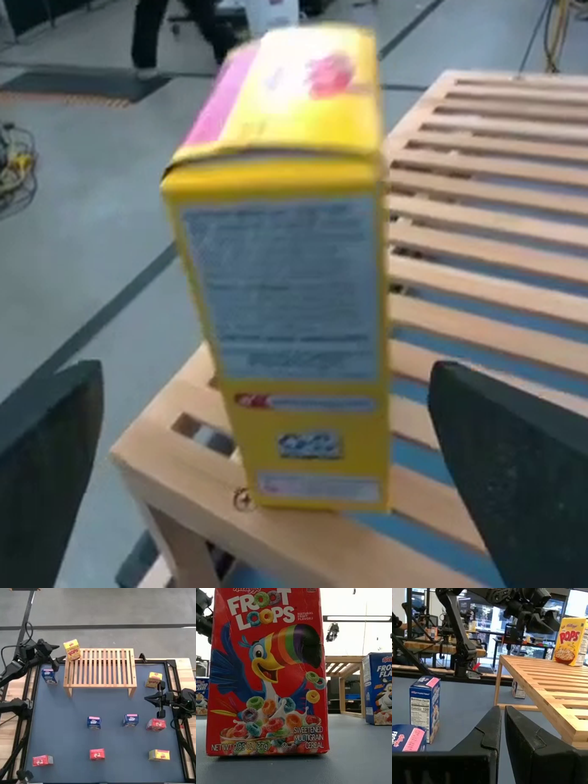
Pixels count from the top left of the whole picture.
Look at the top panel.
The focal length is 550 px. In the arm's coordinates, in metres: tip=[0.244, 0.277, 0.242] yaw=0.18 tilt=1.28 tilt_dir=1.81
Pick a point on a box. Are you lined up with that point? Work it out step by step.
Box: pixel (290, 266)
Going straight down, the gripper lands at: (311, 581)
Offset right in the picture: about 0.008 m (as if seen from straight overhead; perspective puts the point's pixel left of the landing spot)
Offset up in the picture: about 0.017 m
Picture right, in the arm's axes = (cos(yaw), sin(yaw)) = (cos(0.18), sin(0.18)) = (0.984, 0.179)
Picture up, in the arm's axes = (-sin(yaw), cos(yaw)) = (-0.179, 0.984)
Move = offset right * picture right + offset up * picture up = 0.008 * (0.984, 0.179) + 0.017 * (-0.179, 0.984) = (0.005, 0.018) m
Target = tip + move = (0.244, 0.277) + (0.005, 0.018) = (0.249, 0.295) m
Length of the move = sqrt(0.005^2 + 0.018^2) = 0.019 m
Lined up (within 0.02 m)? 0.019 < 0.02, so yes
